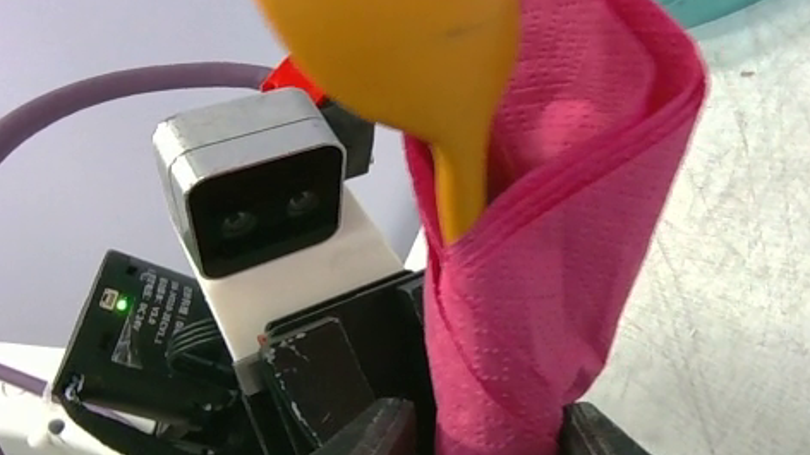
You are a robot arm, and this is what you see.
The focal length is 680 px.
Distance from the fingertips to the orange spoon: 9.3 centimetres.
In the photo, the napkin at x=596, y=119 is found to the right of the gripper.
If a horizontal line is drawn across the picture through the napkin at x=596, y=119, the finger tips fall below it.
